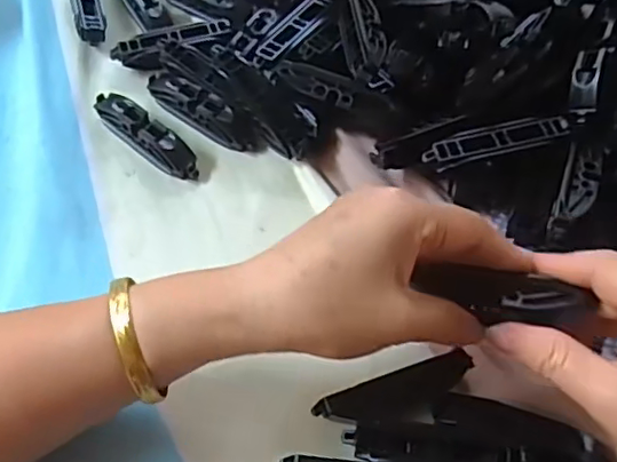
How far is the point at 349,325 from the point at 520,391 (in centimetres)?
12.8

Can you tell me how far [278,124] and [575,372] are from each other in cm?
20.8

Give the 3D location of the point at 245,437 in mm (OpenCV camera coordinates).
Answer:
(-31, 98, 306)

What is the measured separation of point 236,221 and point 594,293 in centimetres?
18.7

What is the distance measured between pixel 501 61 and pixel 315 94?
105mm

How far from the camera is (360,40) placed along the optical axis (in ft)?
1.267

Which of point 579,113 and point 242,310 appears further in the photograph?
point 579,113

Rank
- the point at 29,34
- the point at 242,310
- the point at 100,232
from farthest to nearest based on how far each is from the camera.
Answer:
the point at 29,34 → the point at 100,232 → the point at 242,310

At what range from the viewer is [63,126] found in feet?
1.308

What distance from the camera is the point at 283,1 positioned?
427 mm

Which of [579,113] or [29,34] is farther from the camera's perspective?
[29,34]

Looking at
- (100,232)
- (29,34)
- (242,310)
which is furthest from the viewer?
(29,34)

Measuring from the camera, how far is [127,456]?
296mm

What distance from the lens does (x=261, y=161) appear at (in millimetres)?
398

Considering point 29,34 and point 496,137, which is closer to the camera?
point 496,137

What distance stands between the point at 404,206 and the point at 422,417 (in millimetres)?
115

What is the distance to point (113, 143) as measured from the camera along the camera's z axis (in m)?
0.396

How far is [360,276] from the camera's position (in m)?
0.252

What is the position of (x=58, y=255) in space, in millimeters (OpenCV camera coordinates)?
(-138, 14, 349)

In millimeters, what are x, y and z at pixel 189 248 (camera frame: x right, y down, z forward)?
(-68, 10, 364)

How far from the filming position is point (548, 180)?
0.376 meters

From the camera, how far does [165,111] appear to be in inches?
16.32

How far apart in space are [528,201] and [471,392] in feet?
0.377
